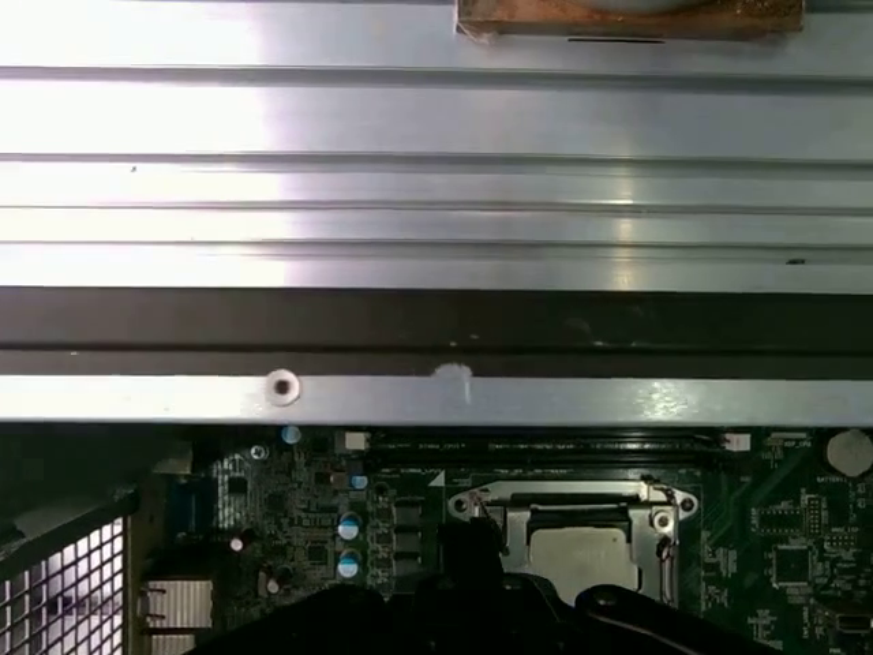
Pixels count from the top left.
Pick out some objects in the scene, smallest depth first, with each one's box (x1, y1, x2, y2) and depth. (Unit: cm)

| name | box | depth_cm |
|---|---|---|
| metal CPU socket bracket | [447, 480, 698, 605] | 21.3 |
| green computer motherboard | [209, 428, 873, 655] | 22.3 |

